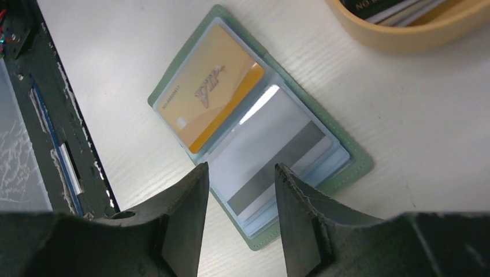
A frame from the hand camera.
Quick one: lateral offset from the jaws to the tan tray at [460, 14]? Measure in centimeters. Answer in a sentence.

The lateral shift required before the jaws line up with the tan tray is 8.2 cm to the right.

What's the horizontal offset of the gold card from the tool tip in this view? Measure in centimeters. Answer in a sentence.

The left/right displacement of the gold card relative to the tool tip is 1.5 cm to the left.

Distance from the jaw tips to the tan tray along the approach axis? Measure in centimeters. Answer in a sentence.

The fingertips would come level with the tan tray after a forward move of 1.3 cm.

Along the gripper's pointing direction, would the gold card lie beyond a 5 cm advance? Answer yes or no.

yes

